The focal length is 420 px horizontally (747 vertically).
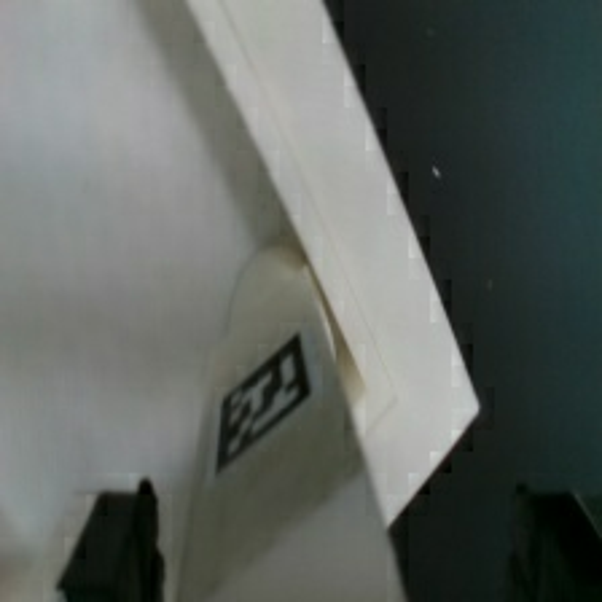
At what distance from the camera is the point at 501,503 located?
17.6 centimetres

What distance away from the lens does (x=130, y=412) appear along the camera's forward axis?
0.149 metres

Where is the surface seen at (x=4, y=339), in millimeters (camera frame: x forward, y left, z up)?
(140, 99, -8)

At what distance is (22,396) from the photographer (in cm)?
14.4

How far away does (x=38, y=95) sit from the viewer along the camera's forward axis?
128 millimetres

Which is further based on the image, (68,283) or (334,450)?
(68,283)

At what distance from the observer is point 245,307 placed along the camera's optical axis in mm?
128

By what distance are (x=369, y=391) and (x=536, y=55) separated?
8.8 centimetres

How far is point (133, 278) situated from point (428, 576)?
13.5 centimetres

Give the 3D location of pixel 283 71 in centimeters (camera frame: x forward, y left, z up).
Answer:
(10.9, 0.6, 3.3)

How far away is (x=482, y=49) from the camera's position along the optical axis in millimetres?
143

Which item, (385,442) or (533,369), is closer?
(385,442)

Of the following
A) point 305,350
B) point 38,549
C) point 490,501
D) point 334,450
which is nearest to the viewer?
point 334,450

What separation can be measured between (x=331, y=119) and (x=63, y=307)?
9.5 cm

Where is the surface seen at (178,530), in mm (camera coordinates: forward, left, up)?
(158, 47, -49)

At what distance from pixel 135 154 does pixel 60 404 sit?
0.056 meters

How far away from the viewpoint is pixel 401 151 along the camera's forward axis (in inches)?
5.75

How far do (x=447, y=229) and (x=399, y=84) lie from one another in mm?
35

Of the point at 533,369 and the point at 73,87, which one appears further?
the point at 533,369

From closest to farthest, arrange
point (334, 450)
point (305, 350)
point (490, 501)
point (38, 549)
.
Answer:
1. point (334, 450)
2. point (305, 350)
3. point (38, 549)
4. point (490, 501)

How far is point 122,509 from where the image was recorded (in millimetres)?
76

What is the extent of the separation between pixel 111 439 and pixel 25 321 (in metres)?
0.035

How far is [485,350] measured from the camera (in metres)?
0.163
